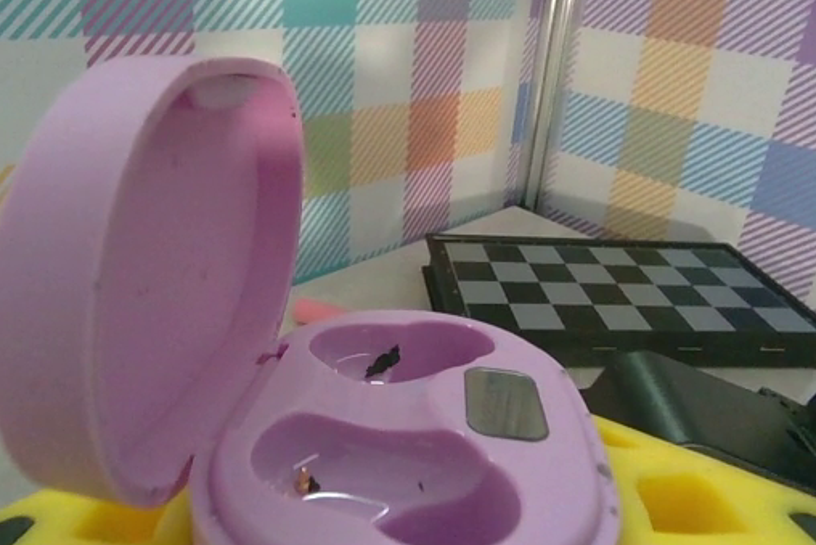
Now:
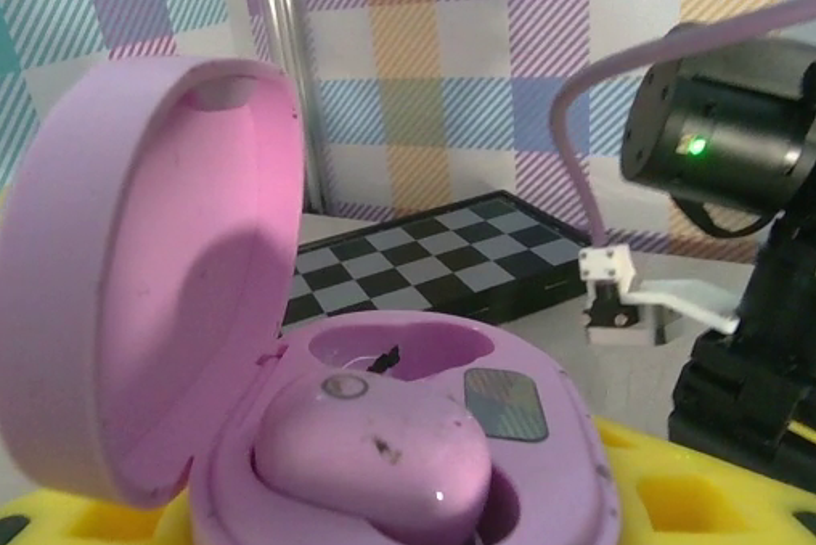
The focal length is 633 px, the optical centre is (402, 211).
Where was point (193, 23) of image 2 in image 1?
[485, 14]
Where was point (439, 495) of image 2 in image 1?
moved
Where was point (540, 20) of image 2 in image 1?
out of view
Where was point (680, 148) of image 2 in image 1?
out of view
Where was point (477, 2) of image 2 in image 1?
[760, 59]
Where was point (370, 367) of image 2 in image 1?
on the gripper
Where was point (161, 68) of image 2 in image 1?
on the gripper
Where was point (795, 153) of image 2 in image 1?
out of view
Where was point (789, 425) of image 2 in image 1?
out of view
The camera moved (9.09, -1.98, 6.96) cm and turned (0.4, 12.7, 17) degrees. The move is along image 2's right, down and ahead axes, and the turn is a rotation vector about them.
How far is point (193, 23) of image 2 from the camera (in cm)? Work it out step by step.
Same point in image 1: (485, 14)
Lens distortion: small
Without the rotation = (485, 14) rotated by (-0.4, -12.7, -17) degrees = (285, 23)
Disparity in x = 285 - 193 = 92 px
Pixels from centre = 285 - 402 = -117 px
Depth = (focal length * move right - pixels from centre * move ahead) / disparity = (633 * 9.09 - (-117) * 6.96) / 92 = (5753.97 - (-814.32)) / 92 = 6568.29 / 92 = 71.4 cm
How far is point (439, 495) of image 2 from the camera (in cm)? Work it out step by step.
Same point in image 1: it moved, so can't triangulate
Depth: about 5.5 cm
